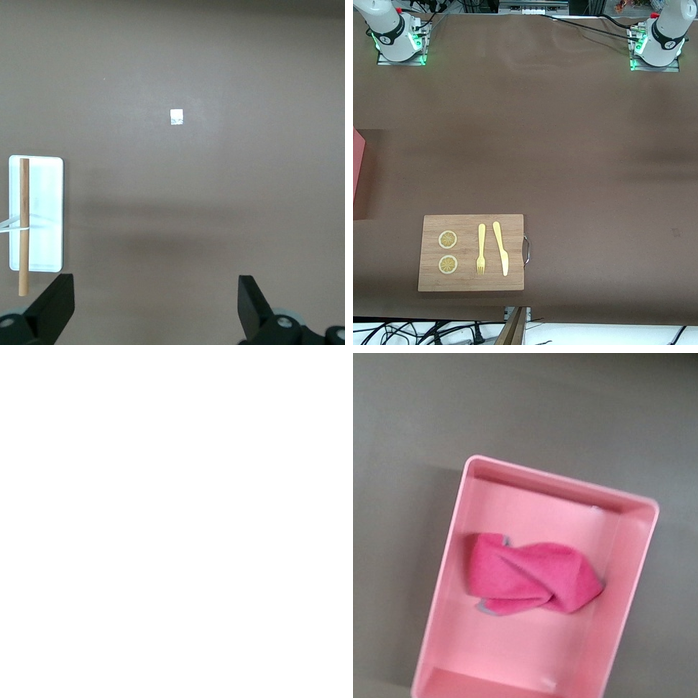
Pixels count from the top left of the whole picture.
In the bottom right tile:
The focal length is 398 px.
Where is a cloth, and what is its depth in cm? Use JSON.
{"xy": [533, 576], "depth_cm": 53.1}
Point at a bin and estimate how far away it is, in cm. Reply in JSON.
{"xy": [508, 697], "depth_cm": 57.2}
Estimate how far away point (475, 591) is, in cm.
56.3
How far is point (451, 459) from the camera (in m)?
0.563
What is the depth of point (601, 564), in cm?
58.8
